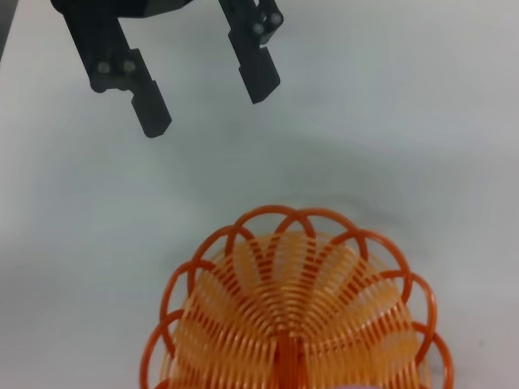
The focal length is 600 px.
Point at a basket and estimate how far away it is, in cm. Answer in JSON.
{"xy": [292, 314], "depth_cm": 28.9}
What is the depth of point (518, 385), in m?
0.28
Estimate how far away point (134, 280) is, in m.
0.31
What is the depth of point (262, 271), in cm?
29.1
